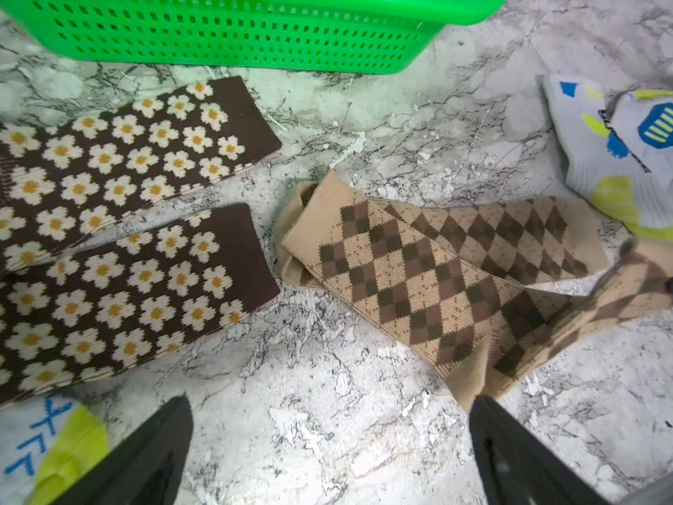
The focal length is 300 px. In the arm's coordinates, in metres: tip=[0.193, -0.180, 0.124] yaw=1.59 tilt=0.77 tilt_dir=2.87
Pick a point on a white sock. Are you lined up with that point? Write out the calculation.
White sock: pixel (14, 437)
Spot straight below the gripper: (278, 364)
Offset right in the image ≈ -0.136 m
Offset up in the image ≈ -0.028 m
Image right, in the arm's axes = (cos(yaw), sin(yaw)) = (cos(1.59), sin(1.59)) = (-0.019, 1.000)
Image up, in the arm's axes = (-sin(yaw), cos(yaw)) = (-1.000, -0.019)
Move = offset right * image right + offset up * image up = -0.136 * (-0.019, 1.000) + (-0.028) * (-1.000, -0.019) = (0.031, -0.135) m
Goal = tip + move = (0.193, -0.180) + (0.031, -0.135) = (0.224, -0.315) m
Length of the move = sqrt(0.031^2 + (-0.135)^2) = 0.139 m
Lined up (within 0.02 m)? 0.139 >= 0.02, so no
